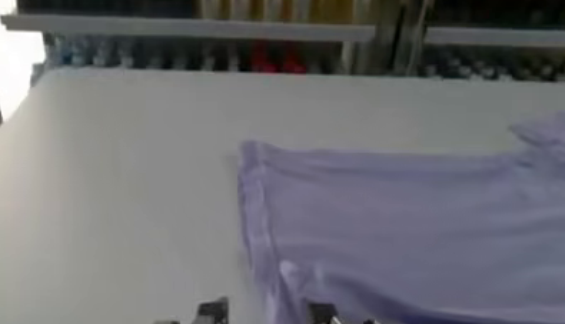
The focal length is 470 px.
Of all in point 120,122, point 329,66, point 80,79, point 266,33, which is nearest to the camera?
point 120,122

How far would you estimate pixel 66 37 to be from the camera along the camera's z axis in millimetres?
1338

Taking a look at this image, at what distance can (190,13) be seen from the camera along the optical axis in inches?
44.58

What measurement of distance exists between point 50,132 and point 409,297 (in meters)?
0.39

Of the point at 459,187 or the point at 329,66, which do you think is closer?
the point at 459,187

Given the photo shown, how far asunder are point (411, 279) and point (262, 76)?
39.6cm

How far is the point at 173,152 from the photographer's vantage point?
47.2 centimetres

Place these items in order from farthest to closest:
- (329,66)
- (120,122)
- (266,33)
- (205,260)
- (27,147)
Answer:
1. (329,66)
2. (266,33)
3. (120,122)
4. (27,147)
5. (205,260)

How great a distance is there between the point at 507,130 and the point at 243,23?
71.3cm

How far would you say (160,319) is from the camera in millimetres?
291

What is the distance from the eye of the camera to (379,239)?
1.256 feet

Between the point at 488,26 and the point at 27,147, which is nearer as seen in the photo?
the point at 27,147

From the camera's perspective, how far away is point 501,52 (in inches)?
60.21

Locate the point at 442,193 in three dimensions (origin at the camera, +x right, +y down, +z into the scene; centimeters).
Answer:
(14.7, 3.0, 45.3)

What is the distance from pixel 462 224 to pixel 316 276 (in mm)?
156

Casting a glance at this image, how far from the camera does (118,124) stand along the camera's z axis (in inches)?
20.07

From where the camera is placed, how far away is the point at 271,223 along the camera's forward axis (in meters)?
0.39

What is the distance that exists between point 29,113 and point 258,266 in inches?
13.54

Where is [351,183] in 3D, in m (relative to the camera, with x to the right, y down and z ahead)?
(0.063, 0.021, 0.453)

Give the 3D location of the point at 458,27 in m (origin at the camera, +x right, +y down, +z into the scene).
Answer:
(0.423, -0.323, 1.216)

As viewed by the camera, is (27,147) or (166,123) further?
(166,123)

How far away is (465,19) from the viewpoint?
1.24m

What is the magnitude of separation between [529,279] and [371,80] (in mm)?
387
